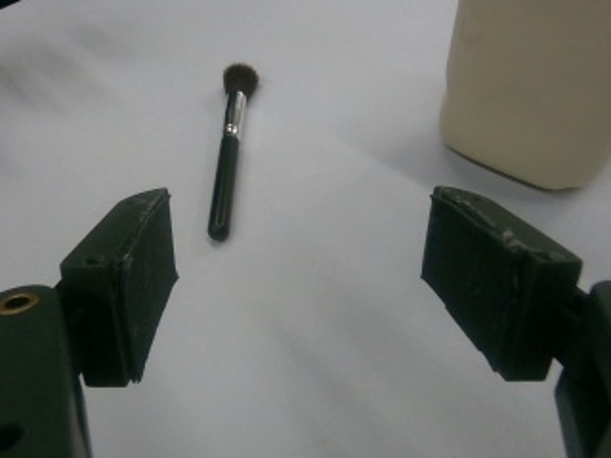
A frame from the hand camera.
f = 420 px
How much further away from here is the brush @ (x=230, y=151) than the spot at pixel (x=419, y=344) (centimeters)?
7.4 cm farther.
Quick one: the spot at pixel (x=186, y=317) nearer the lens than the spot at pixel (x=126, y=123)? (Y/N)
Y
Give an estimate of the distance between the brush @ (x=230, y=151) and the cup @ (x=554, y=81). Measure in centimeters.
Around 16.2 cm, point to point.
